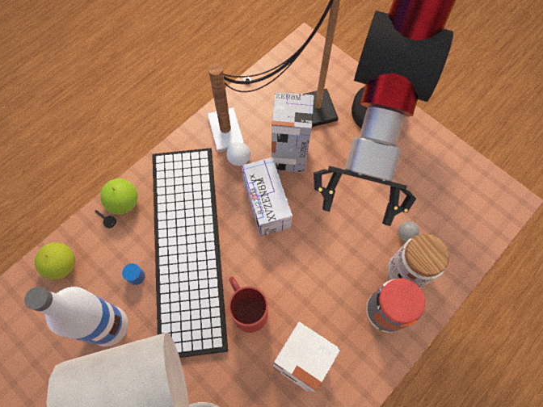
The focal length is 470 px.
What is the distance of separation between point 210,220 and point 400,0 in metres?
0.567

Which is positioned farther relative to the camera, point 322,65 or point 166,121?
point 166,121

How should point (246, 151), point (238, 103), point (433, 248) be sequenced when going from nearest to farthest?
point (433, 248) < point (246, 151) < point (238, 103)

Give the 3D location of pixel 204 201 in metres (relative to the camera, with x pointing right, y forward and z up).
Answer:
(-0.140, 0.980, 0.004)

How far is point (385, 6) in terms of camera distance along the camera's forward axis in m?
2.089

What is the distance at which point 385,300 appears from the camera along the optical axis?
80.4cm

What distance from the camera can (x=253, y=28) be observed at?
2.037 m

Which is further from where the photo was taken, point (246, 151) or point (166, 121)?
point (166, 121)

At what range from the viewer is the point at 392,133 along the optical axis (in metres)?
0.600

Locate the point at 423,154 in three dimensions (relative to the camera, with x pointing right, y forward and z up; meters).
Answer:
(0.342, 1.043, 0.110)

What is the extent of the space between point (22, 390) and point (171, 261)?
0.352 metres

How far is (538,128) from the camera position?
1860mm

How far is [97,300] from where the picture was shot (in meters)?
0.756

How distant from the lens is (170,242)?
0.947 meters

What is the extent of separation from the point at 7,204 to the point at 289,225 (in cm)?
127.1

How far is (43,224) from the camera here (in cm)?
170.1

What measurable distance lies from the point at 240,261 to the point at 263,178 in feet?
0.573
